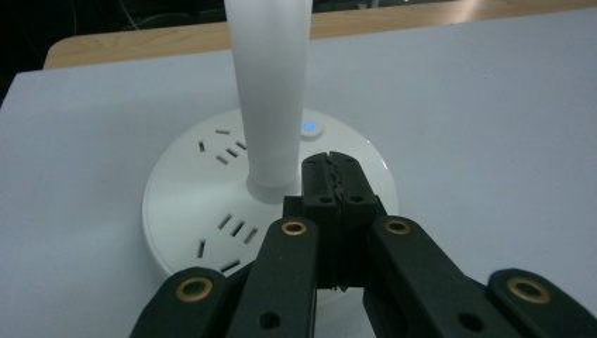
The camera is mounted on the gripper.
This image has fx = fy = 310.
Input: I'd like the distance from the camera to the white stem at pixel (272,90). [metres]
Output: 0.091 metres
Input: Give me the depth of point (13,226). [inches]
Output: 6.1 inches
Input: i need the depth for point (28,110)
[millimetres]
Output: 209 millimetres
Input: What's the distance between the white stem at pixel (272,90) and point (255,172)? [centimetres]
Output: 4.3 centimetres
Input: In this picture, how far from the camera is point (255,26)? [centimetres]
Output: 7.6 centimetres
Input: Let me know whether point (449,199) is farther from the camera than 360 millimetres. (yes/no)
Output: No
